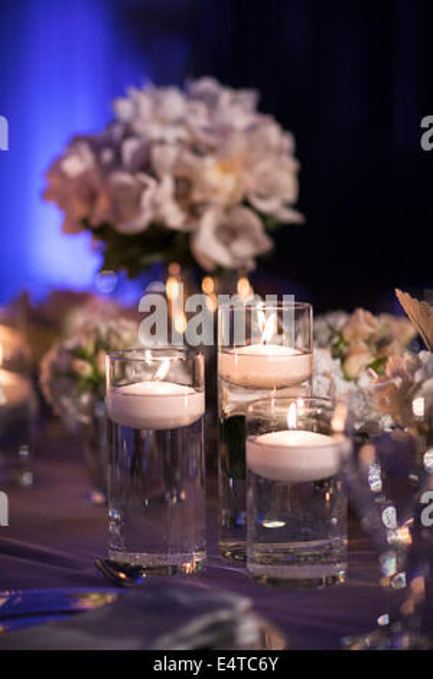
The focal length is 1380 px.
Let me know whether the tall glass candle holder at pixel (247, 379) exceeds 100 millimeters in width. (Y/N)
N
Held next to each other, which is bigger, the floating candle at pixel (155, 405) or the tall glass candle holder at pixel (247, 379)?
the tall glass candle holder
between the white flower arrangement at pixel (181, 179) and the tall glass candle holder at pixel (247, 379) which is further from camera
the white flower arrangement
Compute the real length of the white flower arrangement at pixel (181, 179). [millimeters]
288 millimeters
